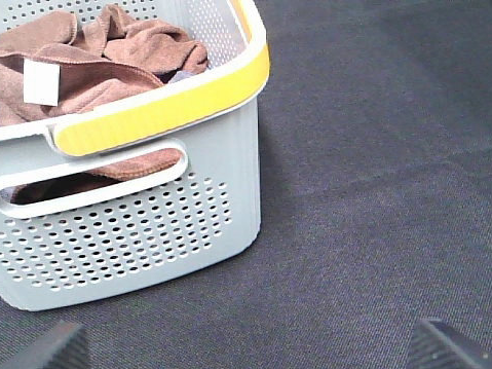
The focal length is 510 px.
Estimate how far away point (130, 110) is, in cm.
27.9
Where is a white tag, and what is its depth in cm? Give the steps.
Location: (41, 81)
Opposite edges: (40, 104), (42, 61)
Apparent size = sqrt((42 - 40)^2 + (104 - 61)^2) = 43 px
Physical size: about 3.4 cm
Depth = focal length * physical size / apparent size = 510 * 3.4 / 43 = 40.3 cm
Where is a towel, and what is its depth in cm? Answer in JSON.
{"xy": [96, 50], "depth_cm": 58.4}
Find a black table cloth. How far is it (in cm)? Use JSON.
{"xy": [383, 205], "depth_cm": 47.5}
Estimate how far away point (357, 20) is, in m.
0.69
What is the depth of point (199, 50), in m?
0.56
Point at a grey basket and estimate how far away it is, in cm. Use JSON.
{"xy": [125, 237], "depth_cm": 37.2}
